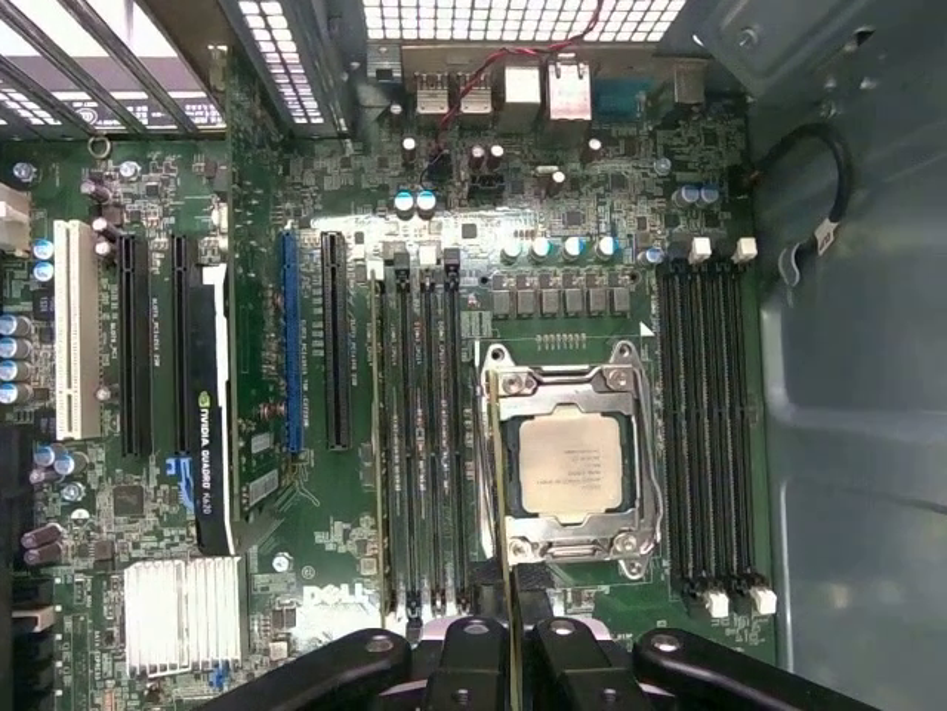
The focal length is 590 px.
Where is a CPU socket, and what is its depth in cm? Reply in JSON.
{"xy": [580, 502], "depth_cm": 24.4}
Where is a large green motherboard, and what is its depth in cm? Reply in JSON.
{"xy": [376, 495], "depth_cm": 24.4}
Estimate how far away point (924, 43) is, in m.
0.170
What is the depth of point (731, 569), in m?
0.251
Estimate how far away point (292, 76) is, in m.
0.200
